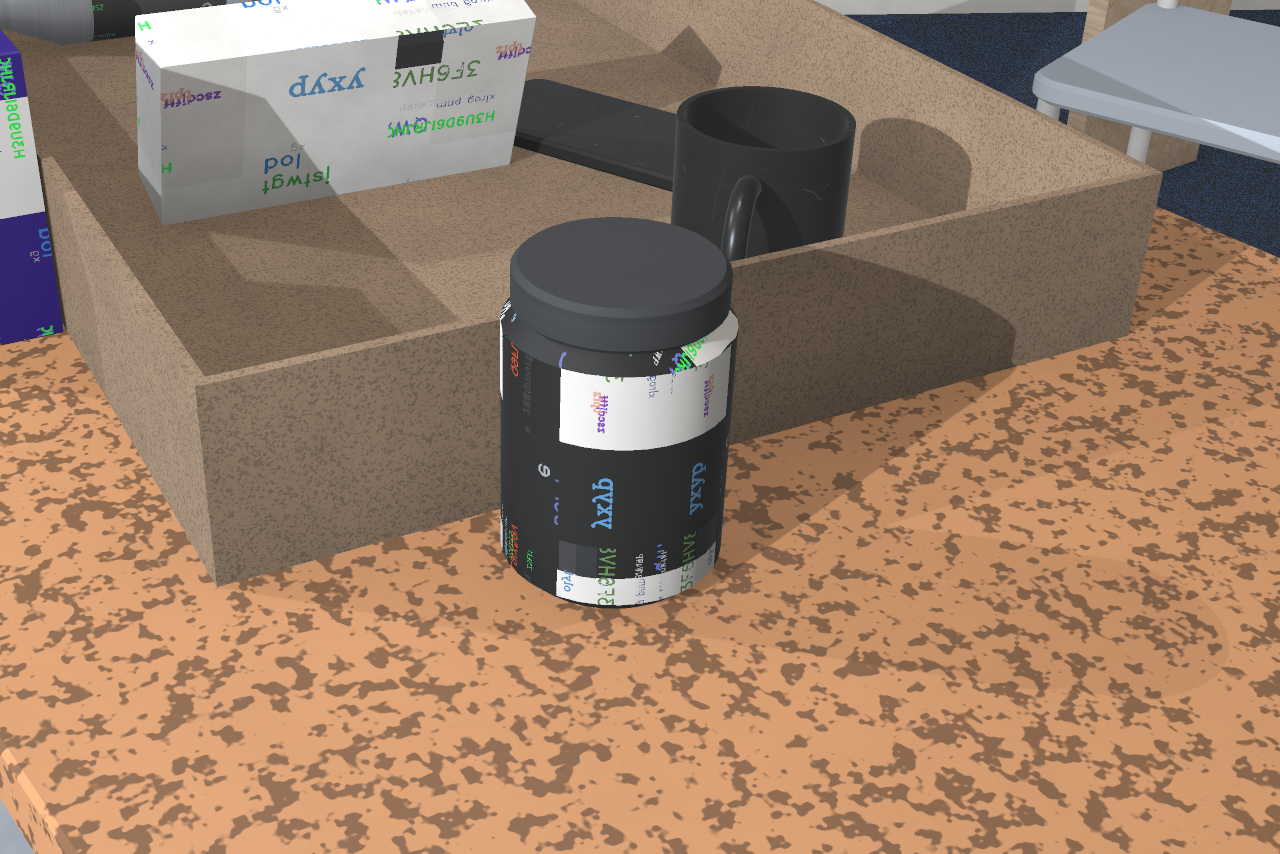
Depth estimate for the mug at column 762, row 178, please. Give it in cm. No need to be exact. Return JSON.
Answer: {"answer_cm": 67}
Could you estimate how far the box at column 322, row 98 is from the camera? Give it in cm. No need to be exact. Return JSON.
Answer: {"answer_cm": 76}
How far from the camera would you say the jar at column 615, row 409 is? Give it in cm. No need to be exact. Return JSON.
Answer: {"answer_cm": 50}
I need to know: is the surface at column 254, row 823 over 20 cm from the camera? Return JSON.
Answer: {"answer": true}
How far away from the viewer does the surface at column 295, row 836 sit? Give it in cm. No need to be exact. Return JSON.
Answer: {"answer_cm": 45}
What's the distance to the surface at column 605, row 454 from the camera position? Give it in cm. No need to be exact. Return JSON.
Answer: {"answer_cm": 51}
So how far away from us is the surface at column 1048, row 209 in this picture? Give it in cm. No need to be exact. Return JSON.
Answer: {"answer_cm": 66}
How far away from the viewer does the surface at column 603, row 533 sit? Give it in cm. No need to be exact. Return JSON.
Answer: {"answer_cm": 52}
